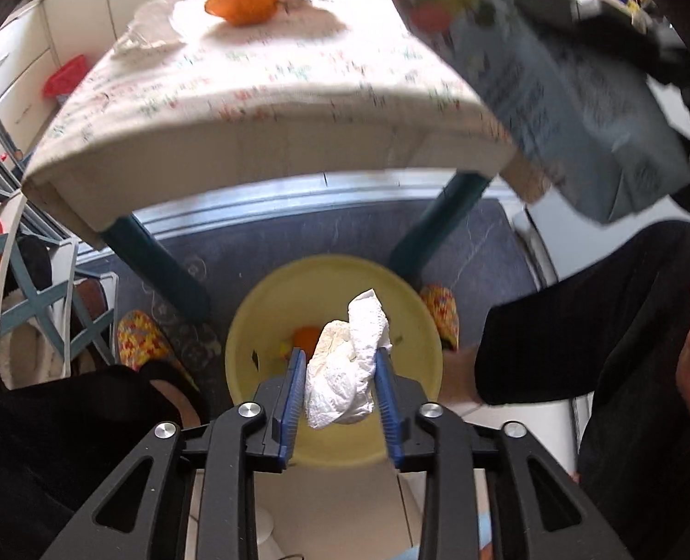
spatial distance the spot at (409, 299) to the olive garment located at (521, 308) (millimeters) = no olive garment in view
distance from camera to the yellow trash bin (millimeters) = 315
